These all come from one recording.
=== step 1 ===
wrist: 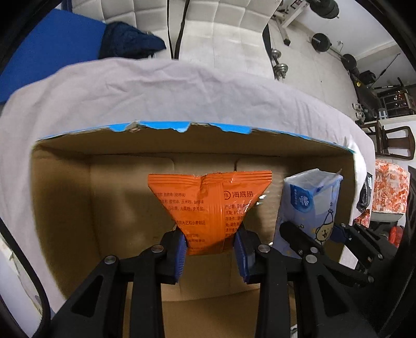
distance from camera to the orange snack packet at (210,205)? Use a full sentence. From where the picture was taken, the orange snack packet at (210,205) is about 4 inches away.
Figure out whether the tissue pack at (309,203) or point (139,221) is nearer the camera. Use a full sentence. Of point (139,221) and the tissue pack at (309,203), the camera is closer to the tissue pack at (309,203).
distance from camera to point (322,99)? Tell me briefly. The depth of point (322,99) is 47 inches.
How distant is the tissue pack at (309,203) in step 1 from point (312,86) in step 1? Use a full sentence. As the crow flies, point (312,86) in step 1 to the tissue pack at (309,203) in step 1 is 67 inches.
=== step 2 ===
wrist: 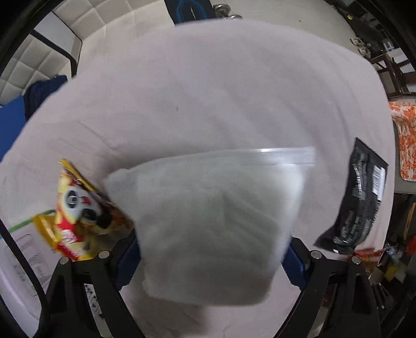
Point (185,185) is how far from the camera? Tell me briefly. Measured from the camera, point (185,185) is 4 inches away.
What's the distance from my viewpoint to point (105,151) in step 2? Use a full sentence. The camera sees point (105,151) in step 2 at a depth of 4 inches.
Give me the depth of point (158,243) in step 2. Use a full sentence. Looking through the camera, point (158,243) in step 2 is about 4 inches away.
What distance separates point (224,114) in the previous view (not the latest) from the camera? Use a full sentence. The distance from the camera to point (224,114) in the previous view (not the latest) comes out to 8 inches.
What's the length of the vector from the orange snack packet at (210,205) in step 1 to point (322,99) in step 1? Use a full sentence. The orange snack packet at (210,205) in step 1 and point (322,99) in step 1 are 70 inches apart.
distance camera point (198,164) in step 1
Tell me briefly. The depth of point (198,164) in step 1 is 8 inches.
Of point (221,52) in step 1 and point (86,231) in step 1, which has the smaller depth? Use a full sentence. The nearer to the camera, of point (221,52) in step 1 and point (86,231) in step 1, is point (86,231) in step 1.
